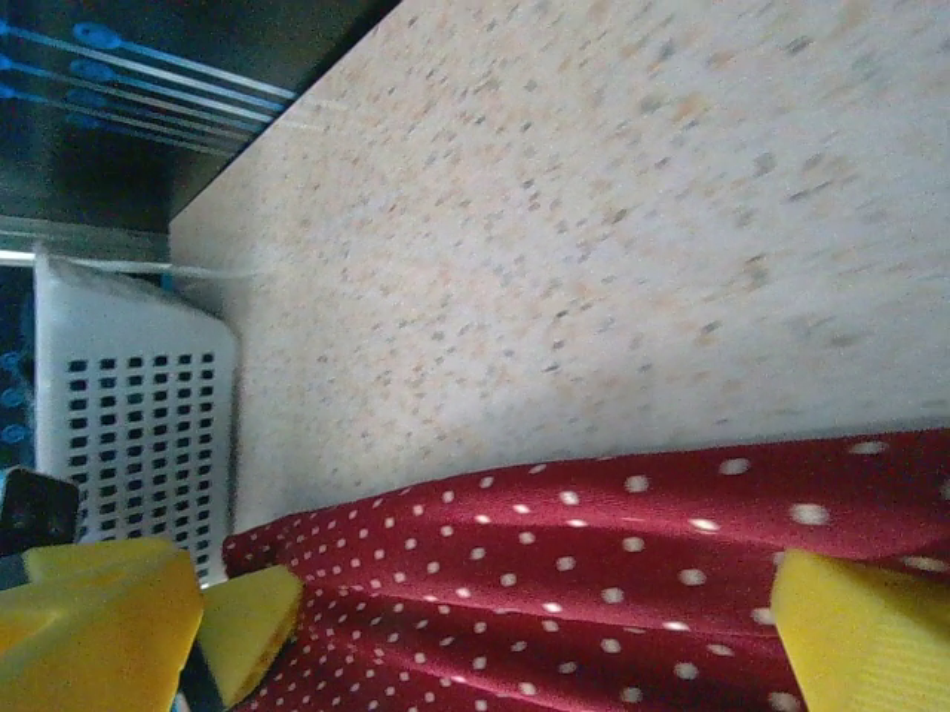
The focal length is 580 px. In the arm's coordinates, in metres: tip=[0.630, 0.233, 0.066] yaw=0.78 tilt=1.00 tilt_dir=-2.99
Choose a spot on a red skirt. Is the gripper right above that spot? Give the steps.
Red skirt: pixel (579, 585)
Going straight down, the gripper lands at: (638, 537)
Error right in the image: about -0.014 m
Error up in the image: about -0.013 m
Image right, in the arm's axes = (cos(yaw), sin(yaw)) = (cos(0.78), sin(0.78)) = (0.711, 0.703)
Image up, in the arm's axes = (-sin(yaw), cos(yaw)) = (-0.703, 0.711)
Move = error right * image right + error up * image up = -0.014 * (0.711, 0.703) + (-0.013) * (-0.703, 0.711) = (-0.001, -0.019) m
Target = tip + move = (0.630, 0.233) + (-0.001, -0.019) = (0.629, 0.214) m
Distance to move = sqrt((-0.001)^2 + (-0.019)^2) = 0.019 m
Lined up (within 0.02 m)? 0.019 < 0.02, so yes
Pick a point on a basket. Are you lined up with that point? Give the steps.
Basket: pixel (134, 364)
Going straight down, the gripper lands at: (638, 537)
Error right in the image: about -0.299 m
Error up in the image: about 0.048 m
Image right, in the arm's axes = (cos(yaw), sin(yaw)) = (cos(0.78), sin(0.78)) = (0.711, 0.703)
Image up, in the arm's axes = (-sin(yaw), cos(yaw)) = (-0.703, 0.711)
Move = error right * image right + error up * image up = -0.299 * (0.711, 0.703) + 0.048 * (-0.703, 0.711) = (-0.246, -0.176) m
Target = tip + move = (0.630, 0.233) + (-0.246, -0.176) = (0.384, 0.057) m
Distance to move = sqrt((-0.246)^2 + (-0.176)^2) = 0.302 m
Lined up (within 0.02 m)? 0.302 >= 0.02, so no
